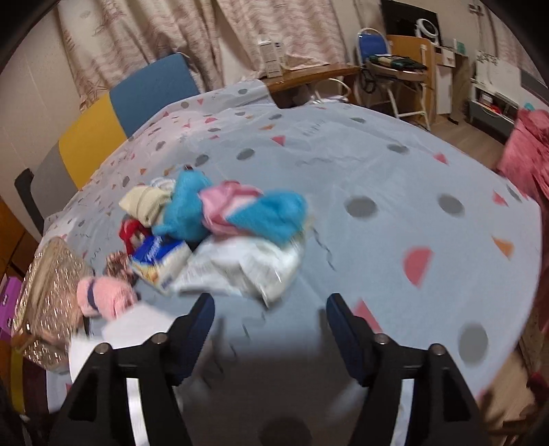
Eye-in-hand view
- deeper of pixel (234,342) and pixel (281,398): pixel (234,342)
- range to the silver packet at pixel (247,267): 0.15 metres
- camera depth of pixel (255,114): 0.49 metres
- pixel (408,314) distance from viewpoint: 0.12 metres
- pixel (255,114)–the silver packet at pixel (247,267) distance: 0.49 metres
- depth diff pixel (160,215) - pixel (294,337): 0.07 metres
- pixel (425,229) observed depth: 0.15 metres
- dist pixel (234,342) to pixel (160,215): 0.15 metres
